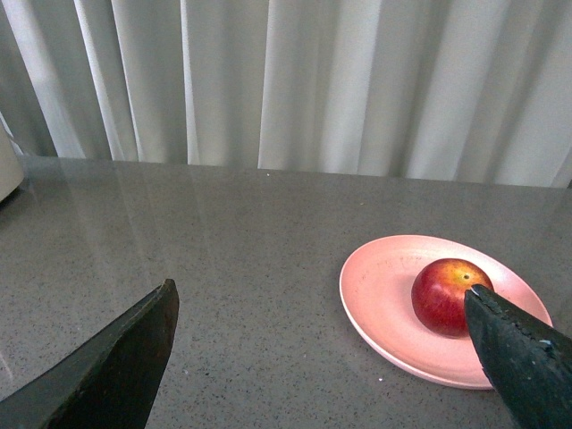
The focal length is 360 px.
**Question:** distance from camera to the surface at (38, 210)? (in mm) Just the number.
**Answer:** 604

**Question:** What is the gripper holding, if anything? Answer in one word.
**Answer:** Nothing

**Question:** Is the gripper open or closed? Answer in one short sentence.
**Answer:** The gripper is open.

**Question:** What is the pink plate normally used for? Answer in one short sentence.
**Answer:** It is normally used for serving or holding food.

